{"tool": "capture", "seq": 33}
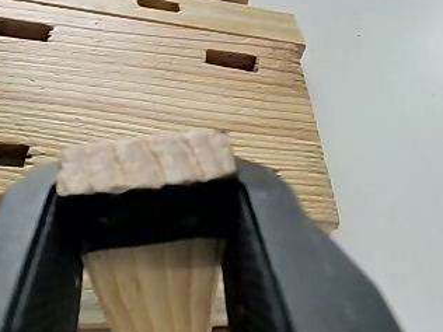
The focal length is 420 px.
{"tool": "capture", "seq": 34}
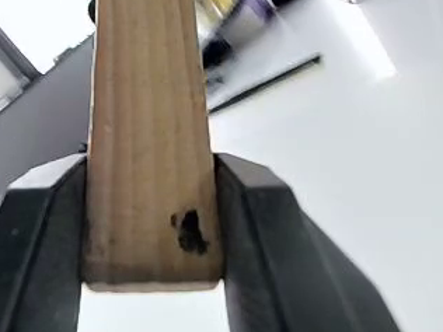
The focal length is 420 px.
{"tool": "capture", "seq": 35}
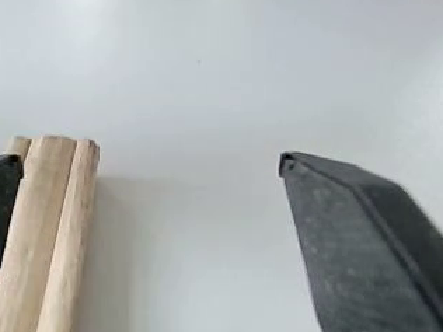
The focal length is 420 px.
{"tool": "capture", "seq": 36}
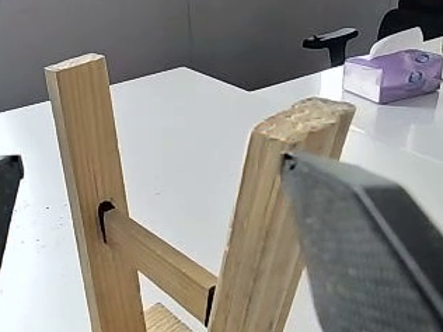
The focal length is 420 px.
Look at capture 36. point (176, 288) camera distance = 18.6 cm
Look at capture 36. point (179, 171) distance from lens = 58.2 cm
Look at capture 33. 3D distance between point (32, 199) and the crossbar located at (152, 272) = 2.9 cm
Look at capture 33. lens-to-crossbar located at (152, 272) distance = 8.7 cm
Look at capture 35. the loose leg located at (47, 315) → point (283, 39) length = 26.7 cm
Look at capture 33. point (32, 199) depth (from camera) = 7.1 cm
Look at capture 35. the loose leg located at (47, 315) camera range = 11.6 cm
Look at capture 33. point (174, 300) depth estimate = 9.5 cm
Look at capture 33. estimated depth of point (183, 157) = 7.6 cm
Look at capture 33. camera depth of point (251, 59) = 28.3 cm
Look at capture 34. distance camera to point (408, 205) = 32.7 cm
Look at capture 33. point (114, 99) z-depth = 23.2 cm
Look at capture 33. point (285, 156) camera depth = 24.9 cm
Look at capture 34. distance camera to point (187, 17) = 11.9 cm
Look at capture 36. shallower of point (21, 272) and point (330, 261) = point (330, 261)
